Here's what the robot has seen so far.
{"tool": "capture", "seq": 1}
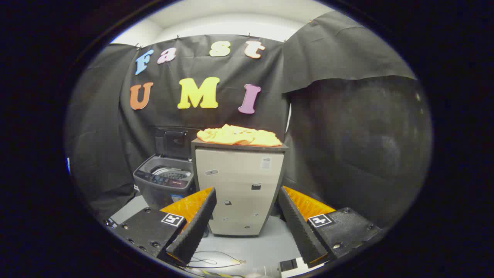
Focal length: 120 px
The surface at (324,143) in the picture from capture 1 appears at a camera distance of 61.4 cm.
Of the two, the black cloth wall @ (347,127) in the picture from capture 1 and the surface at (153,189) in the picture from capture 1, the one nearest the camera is the surface at (153,189) in the picture from capture 1.
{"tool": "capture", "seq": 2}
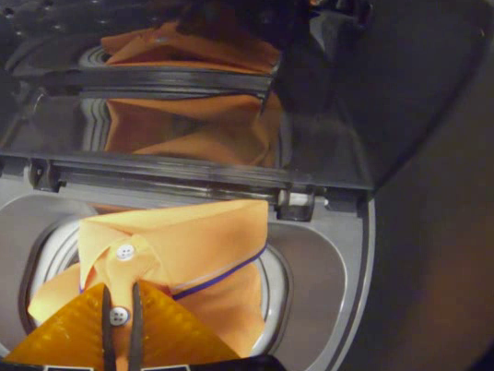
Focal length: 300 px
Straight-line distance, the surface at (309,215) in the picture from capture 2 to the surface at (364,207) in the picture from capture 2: 5.5 cm.
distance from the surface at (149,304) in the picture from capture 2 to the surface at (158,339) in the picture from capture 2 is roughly 2.6 cm
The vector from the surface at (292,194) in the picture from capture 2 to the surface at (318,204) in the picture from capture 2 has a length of 2.6 cm.
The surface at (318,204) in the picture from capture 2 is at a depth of 23.9 cm.
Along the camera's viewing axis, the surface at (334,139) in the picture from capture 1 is 53.6 cm out.
